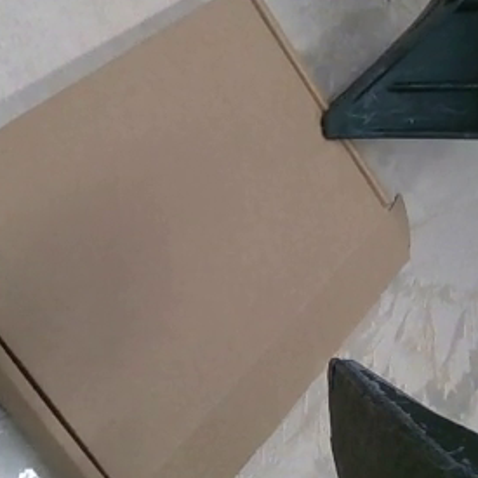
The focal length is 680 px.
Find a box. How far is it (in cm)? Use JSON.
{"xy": [155, 256], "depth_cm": 26.2}
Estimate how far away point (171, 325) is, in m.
0.261
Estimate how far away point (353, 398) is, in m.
0.124
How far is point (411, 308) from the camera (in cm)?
37.9
